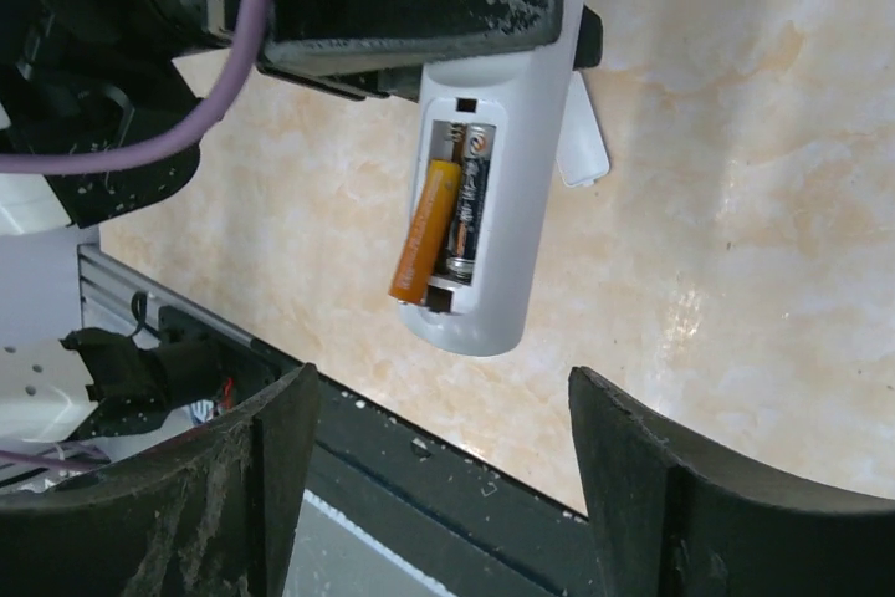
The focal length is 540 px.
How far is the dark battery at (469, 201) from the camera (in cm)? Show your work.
True size ≈ 4.4 cm
Edges: (458, 278), (481, 124)
Size in pixels = √((481 - 458)² + (278 - 124)²) = 156 px
Depth = focal length × true size / size in pixels = 540 × 4.4 / 156 = 15.2 cm
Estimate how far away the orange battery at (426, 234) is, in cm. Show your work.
True size ≈ 4.2 cm
Edges: (404, 302), (450, 162)
Size in pixels = √((450 - 404)² + (302 - 162)²) = 147 px
Depth = focal length × true size / size in pixels = 540 × 4.2 / 147 = 15.4 cm
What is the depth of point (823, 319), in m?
0.251
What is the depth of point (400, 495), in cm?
43.0
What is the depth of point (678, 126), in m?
0.271
